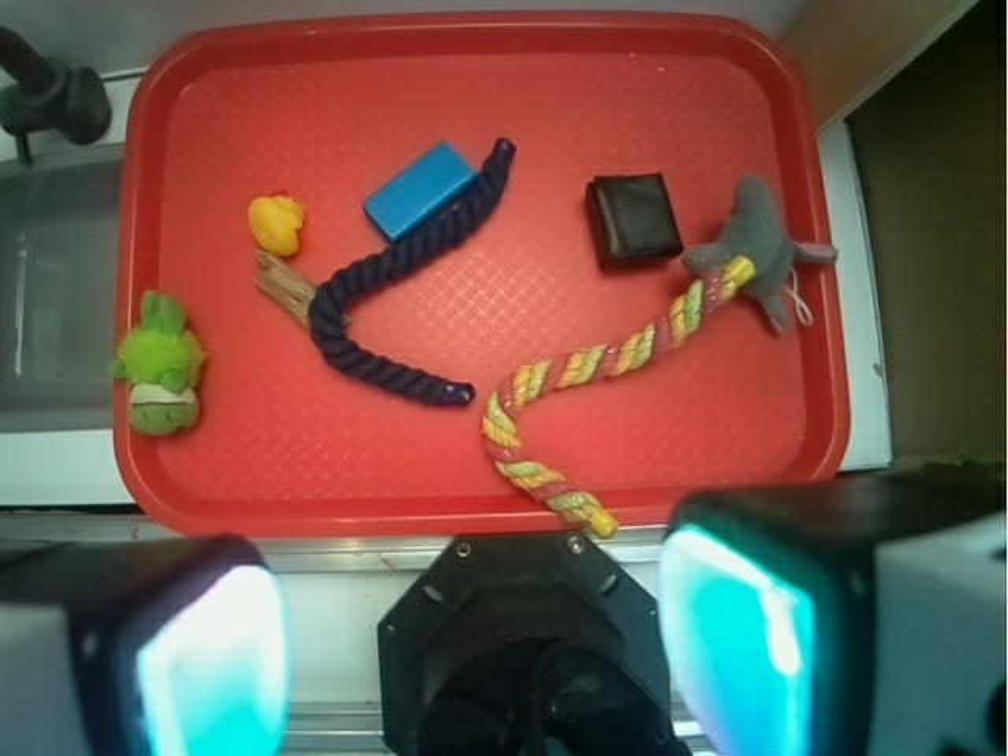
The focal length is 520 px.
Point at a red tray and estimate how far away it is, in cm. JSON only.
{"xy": [312, 109], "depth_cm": 32.7}
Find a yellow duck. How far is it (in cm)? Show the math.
Position in the image: (277, 213)
Opposite edges: (276, 194), (276, 254)
Span in pixels = 254 − 194 = 60 px
Real span ≈ 3.5 cm
Depth = focal length × real span / span in pixels = 520 × 3.5 / 60 = 30.3 cm
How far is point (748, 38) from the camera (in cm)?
32.0
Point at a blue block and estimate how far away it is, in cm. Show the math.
Position in the image: (435, 180)
Opposite edges: (377, 224), (462, 159)
Span in pixels = √((462 − 377)² + (224 − 159)²) = 107 px
Real span ≈ 6.5 cm
Depth = focal length × real span / span in pixels = 520 × 6.5 / 107 = 31.6 cm
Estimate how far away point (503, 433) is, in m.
0.302
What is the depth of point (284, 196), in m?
0.311
